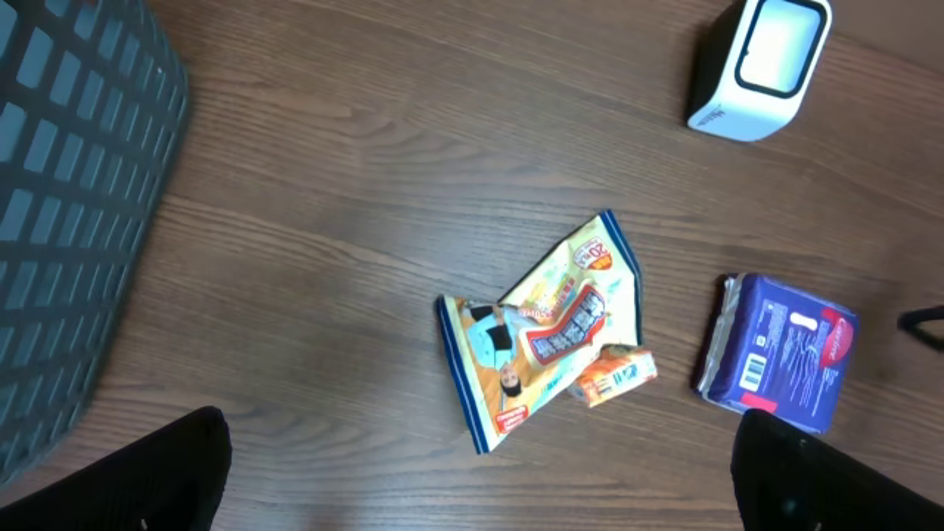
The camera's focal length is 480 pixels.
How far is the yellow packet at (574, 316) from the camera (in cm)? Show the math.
True size ≈ 19.8 cm
Endpoints: (455, 380), (641, 281)
Size in pixels = √((641 - 455)² + (380 - 281)²) = 211 px
Distance = focal length × true size / size in pixels = 480 × 19.8 / 211 = 45.0 cm
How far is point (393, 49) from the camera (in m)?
0.457
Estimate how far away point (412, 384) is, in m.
0.448
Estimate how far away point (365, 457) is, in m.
0.438
